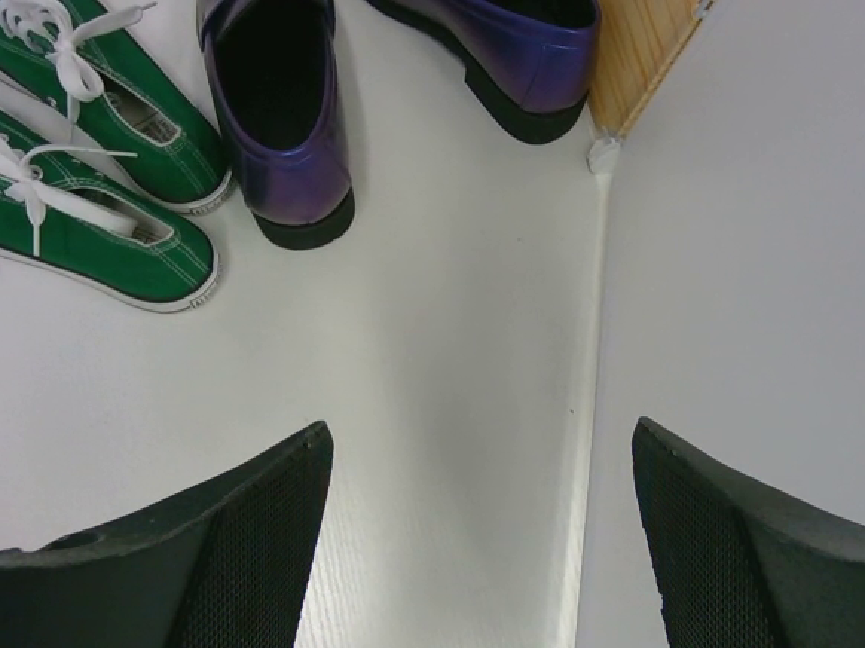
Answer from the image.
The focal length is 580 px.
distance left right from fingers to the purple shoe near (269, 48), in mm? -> 138 millimeters to the left.
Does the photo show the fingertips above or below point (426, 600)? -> Above.
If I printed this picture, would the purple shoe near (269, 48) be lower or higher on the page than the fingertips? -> Higher.
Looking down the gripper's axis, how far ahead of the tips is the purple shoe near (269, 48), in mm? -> ~318 millimeters.
